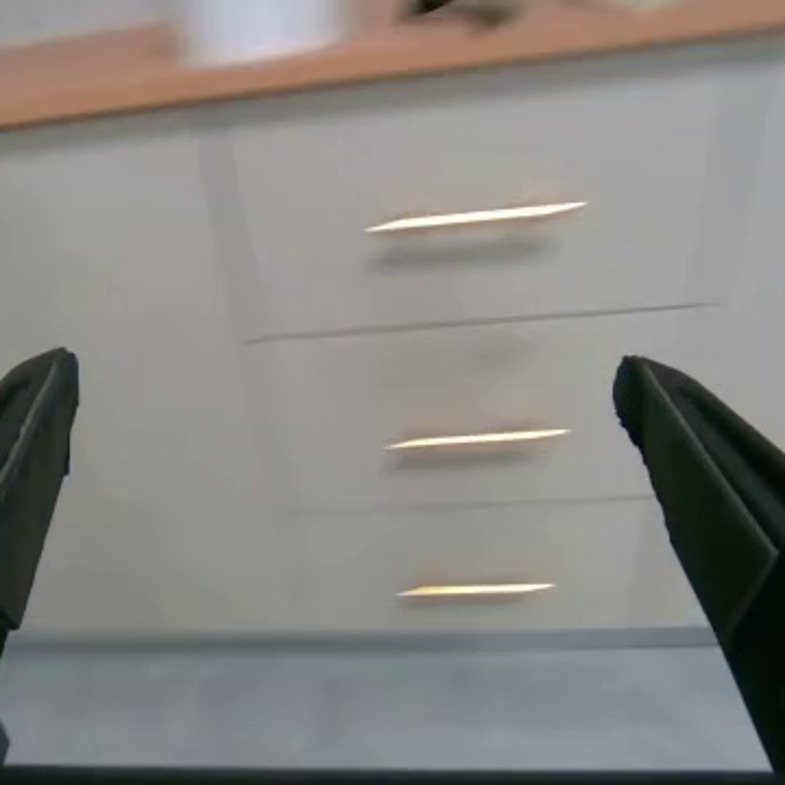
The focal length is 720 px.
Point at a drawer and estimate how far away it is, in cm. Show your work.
Position in the image: (581, 131)
Edges: (246, 221), (705, 175)
Apparent size = √((705 − 246)² + (221 − 175)²) = 461 px
Actual size ≈ 37.7 cm
Distance from the camera = focal length × actual size ÷ apparent size = 720 × 37.7 ÷ 461 = 58.9 cm
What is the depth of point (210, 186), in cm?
60.2
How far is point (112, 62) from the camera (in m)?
0.61
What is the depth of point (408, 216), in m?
0.61
